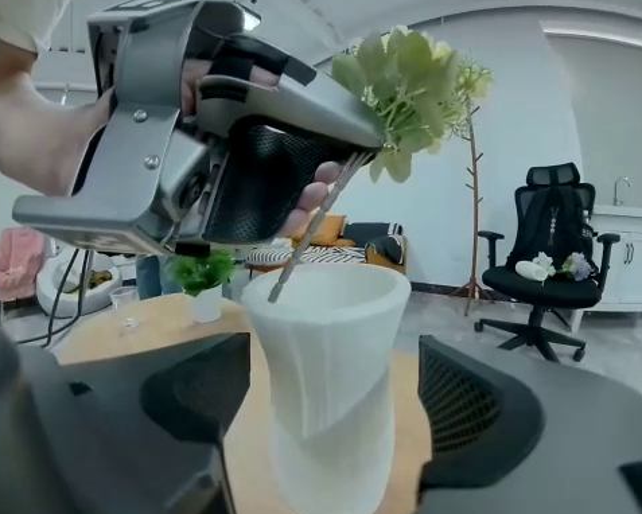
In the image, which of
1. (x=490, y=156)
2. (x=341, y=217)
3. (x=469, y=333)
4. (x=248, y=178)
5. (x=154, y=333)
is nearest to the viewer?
(x=248, y=178)

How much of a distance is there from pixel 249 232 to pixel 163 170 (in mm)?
61

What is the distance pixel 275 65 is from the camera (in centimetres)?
9.3

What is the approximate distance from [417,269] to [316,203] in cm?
190.5

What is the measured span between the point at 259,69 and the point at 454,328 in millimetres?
1493

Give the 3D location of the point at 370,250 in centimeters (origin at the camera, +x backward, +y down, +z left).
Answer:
(-133.2, -3.8, -33.1)

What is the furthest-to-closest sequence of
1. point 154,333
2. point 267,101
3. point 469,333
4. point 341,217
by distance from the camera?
point 341,217 → point 469,333 → point 154,333 → point 267,101

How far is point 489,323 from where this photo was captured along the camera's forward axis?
38.47 inches

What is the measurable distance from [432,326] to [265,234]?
1.415m

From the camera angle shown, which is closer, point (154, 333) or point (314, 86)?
point (314, 86)

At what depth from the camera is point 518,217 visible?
3.119 feet

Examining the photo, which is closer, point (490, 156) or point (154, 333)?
point (154, 333)

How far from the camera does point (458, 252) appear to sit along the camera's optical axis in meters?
1.542

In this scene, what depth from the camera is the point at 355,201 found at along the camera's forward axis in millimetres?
2064

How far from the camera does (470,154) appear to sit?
1.318 metres

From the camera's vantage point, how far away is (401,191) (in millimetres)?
1756

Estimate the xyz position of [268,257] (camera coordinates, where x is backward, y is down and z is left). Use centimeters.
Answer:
(-204.3, 1.0, 53.4)

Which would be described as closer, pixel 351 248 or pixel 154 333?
pixel 154 333

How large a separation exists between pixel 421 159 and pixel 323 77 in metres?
1.890

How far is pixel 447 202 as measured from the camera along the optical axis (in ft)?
4.999

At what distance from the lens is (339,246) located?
195.6 centimetres

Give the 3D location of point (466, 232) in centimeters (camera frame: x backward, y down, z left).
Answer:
(-147.0, -19.1, -121.5)

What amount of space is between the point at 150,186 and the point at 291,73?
99mm
